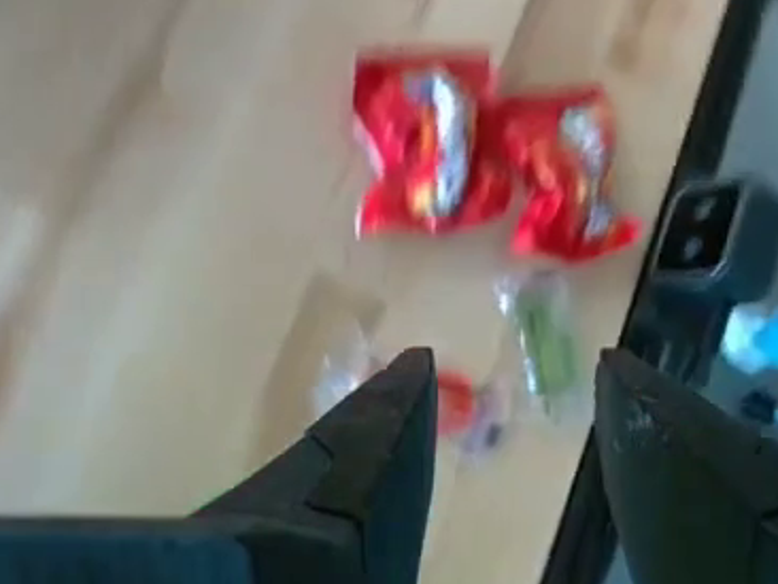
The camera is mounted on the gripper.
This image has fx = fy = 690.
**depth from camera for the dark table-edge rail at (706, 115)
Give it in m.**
0.331

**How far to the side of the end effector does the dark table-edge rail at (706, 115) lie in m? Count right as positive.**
0.108

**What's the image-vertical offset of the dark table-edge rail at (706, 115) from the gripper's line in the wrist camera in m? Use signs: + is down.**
-0.010

